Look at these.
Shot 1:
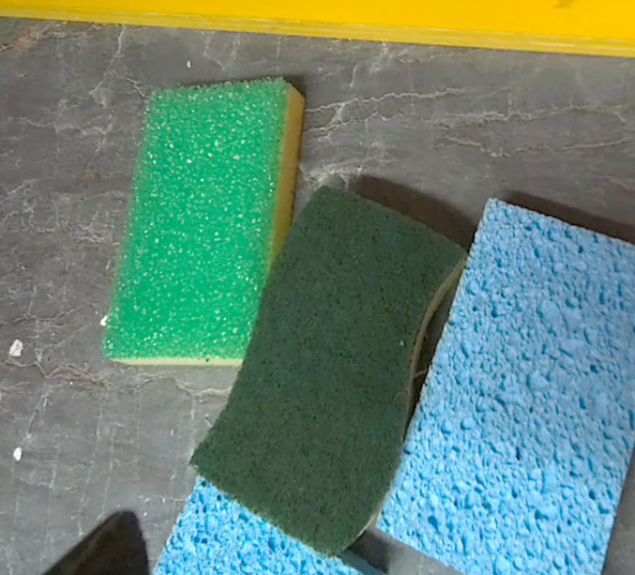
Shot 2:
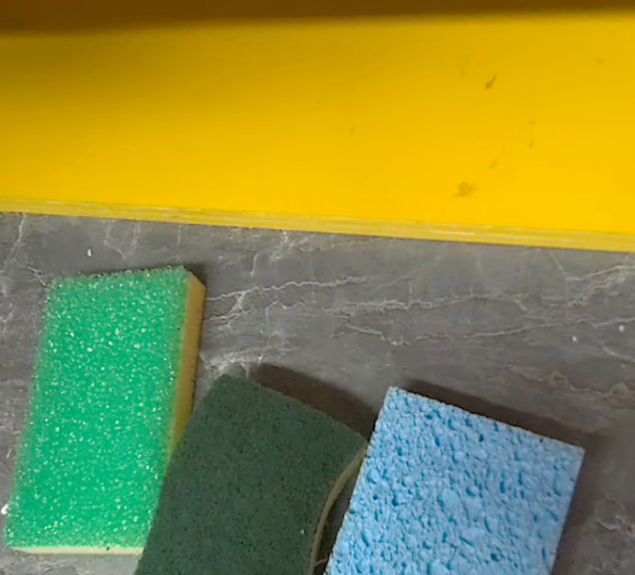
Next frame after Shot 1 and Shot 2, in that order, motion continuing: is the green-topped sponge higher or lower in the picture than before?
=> Lower
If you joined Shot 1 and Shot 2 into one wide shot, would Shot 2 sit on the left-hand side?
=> No
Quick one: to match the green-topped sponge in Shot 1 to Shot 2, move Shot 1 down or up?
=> Down
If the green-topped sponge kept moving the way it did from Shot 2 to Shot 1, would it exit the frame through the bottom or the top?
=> The top
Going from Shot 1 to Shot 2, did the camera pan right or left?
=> Right
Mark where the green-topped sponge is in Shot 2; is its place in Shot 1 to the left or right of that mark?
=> Right
